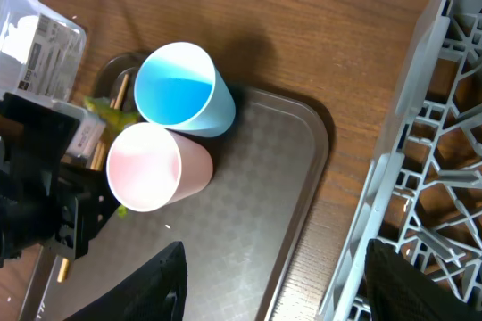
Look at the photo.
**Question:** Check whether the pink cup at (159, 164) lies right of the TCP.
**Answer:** no

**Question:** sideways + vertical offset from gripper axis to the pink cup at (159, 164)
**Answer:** Move 12.0 centimeters left and 5.3 centimeters down.

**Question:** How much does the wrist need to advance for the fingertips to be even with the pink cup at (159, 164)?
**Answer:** Looks like 18.7 centimeters.

